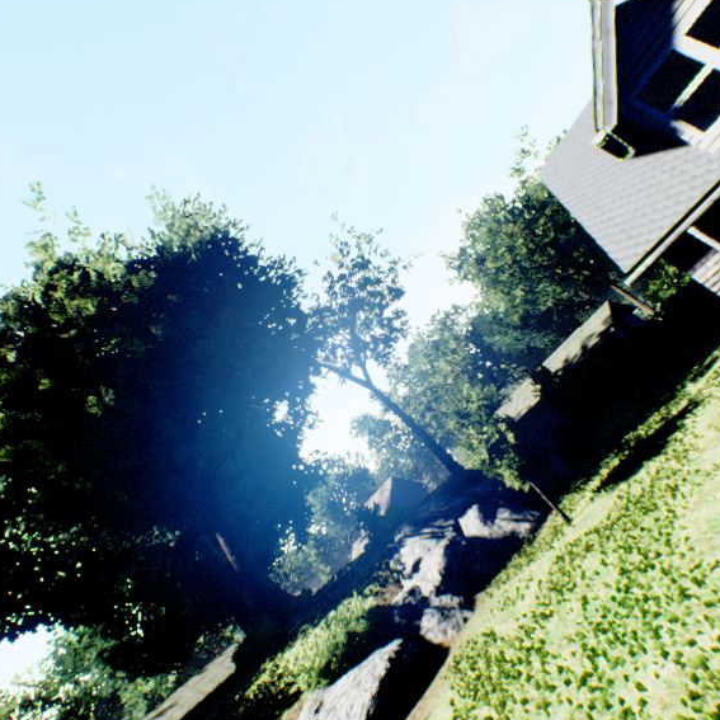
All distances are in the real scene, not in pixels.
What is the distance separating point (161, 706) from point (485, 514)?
1775 inches

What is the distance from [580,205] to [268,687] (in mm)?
16693

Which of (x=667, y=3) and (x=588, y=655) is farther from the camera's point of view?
(x=667, y=3)

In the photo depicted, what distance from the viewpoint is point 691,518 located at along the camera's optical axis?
6.98 m

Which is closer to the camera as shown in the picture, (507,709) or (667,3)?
(507,709)

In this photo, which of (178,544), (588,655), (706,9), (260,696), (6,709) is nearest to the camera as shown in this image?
(588,655)

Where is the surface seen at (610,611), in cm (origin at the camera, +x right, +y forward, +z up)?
(384, 652, -387)

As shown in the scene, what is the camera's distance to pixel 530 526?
14.4 meters

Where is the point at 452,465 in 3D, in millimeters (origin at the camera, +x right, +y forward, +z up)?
(5538, 25074, -6374)

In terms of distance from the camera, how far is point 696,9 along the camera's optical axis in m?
6.54

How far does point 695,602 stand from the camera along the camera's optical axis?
523cm

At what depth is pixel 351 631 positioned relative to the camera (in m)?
11.9

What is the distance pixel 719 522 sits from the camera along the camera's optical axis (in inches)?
243

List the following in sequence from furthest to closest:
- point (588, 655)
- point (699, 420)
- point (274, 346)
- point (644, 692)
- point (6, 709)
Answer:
point (6, 709)
point (274, 346)
point (699, 420)
point (588, 655)
point (644, 692)

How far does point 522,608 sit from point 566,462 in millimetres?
13881

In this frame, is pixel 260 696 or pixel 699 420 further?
pixel 260 696

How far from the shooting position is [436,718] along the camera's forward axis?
8.01 meters

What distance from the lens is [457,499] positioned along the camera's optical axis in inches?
669

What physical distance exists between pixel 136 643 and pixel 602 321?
46.8 meters

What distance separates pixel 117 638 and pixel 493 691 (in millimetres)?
38234

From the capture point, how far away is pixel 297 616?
19508mm

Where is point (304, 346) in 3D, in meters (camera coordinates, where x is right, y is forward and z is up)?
(-3.74, 26.45, 0.93)

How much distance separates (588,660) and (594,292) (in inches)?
3415
